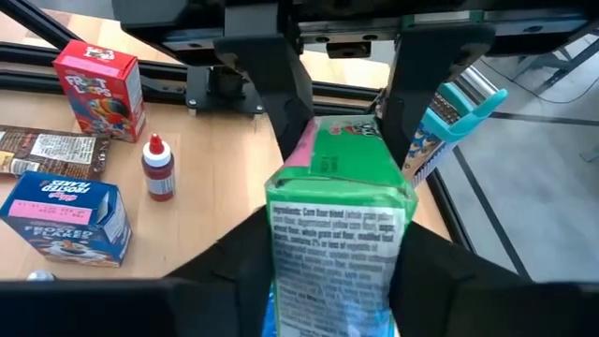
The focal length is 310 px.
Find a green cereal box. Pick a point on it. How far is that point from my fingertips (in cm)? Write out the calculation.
Where the fingertips would meet: at (327, 219), depth ≈ 10.9 cm
Green cereal box: at (342, 199), depth ≈ 7.8 cm
Forward = object depth − fingertip depth = 7.8 − 10.9 = -3.1 cm
Right of the fingertips ≈ 0.1 cm
Down from the fingertips ≈ -1.0 cm
Straight-line distance = √(forward² + right² + down²) = √((-3.1)² + 0.1² + (-1.0)²) = 3.3 cm
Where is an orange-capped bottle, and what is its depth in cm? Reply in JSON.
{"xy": [159, 158], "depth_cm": 32.9}
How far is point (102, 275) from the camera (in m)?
0.33
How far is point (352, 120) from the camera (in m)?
0.12
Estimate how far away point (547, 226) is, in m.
1.87
